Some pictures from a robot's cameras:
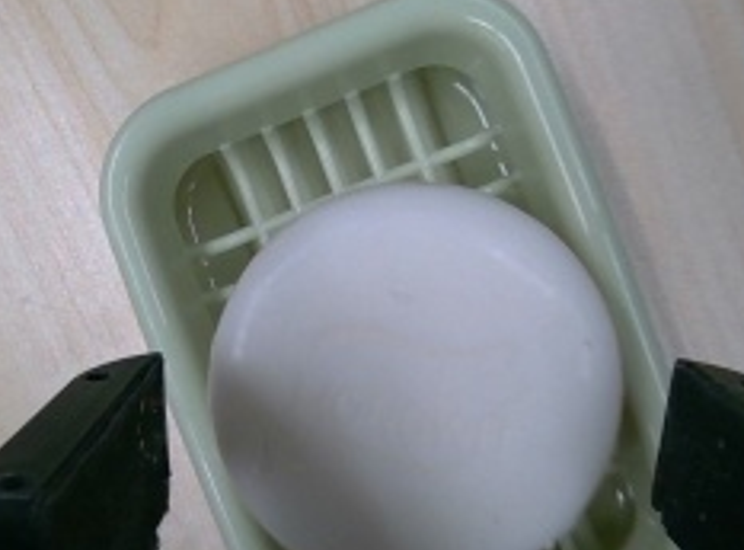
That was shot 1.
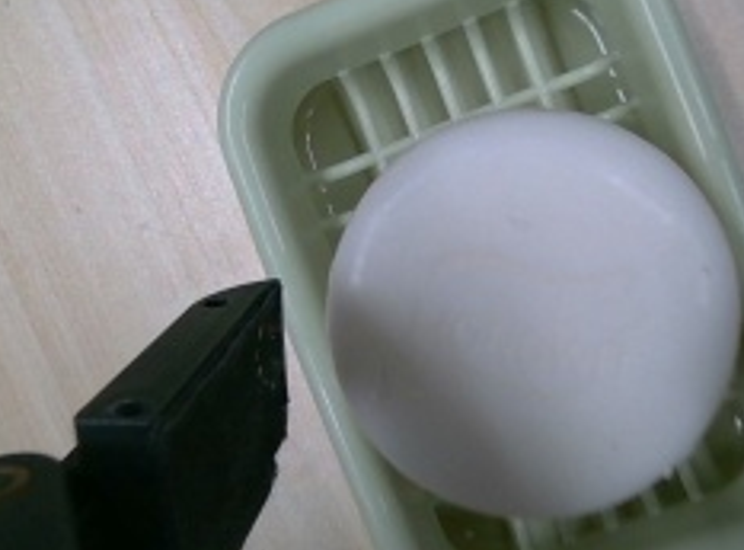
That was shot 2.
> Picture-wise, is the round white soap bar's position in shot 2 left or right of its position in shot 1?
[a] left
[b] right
b
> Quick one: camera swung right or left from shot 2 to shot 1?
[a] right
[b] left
a
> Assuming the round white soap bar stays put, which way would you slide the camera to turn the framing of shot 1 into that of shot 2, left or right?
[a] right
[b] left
b
